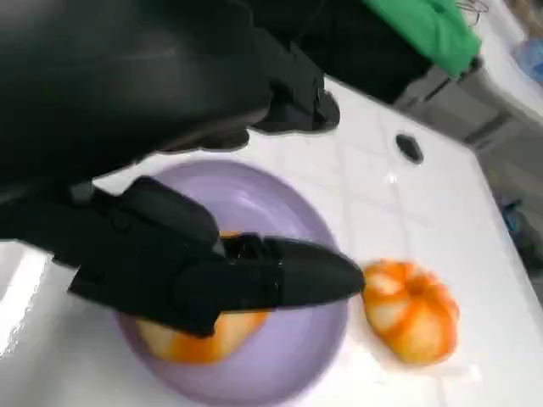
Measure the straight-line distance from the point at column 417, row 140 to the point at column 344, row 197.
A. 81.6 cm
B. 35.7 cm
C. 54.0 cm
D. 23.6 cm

D

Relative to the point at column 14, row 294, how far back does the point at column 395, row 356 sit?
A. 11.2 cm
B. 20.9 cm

A

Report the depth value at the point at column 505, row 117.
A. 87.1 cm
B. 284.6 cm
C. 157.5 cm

A

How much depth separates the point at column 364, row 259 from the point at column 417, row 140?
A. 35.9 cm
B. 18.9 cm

B

